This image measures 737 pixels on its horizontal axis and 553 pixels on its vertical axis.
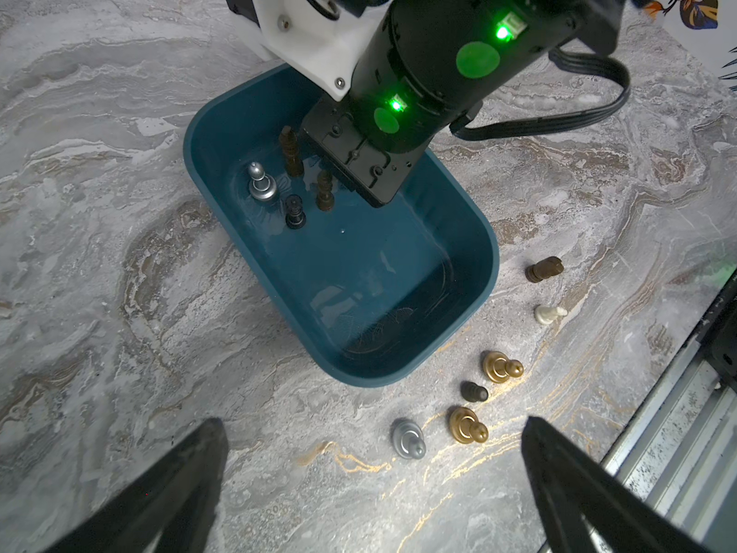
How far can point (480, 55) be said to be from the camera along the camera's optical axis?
0.111m

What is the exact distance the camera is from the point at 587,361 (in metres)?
0.287

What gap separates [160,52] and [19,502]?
0.376 meters

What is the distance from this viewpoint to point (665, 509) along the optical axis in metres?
0.259

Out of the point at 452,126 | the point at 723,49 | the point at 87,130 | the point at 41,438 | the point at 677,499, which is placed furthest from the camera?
the point at 723,49

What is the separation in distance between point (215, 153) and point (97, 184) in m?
0.117

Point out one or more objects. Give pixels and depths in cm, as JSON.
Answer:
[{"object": "gold pawn", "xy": [467, 425], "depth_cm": 25.0}, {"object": "grey pawn", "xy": [408, 438], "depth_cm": 24.0}]

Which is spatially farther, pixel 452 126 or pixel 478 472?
pixel 478 472

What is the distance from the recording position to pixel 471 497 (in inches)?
9.86

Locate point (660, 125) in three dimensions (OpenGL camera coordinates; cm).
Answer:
(36.8, 17.8, -36.9)

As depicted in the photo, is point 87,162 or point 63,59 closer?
point 87,162

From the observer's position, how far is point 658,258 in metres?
0.320

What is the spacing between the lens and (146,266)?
0.878 feet

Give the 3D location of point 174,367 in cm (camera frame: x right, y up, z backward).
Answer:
(-15.2, -6.6, -25.2)

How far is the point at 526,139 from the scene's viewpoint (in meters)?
0.341

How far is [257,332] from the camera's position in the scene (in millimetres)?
264

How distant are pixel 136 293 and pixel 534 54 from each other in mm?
308

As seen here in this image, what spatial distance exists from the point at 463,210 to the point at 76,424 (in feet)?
1.073
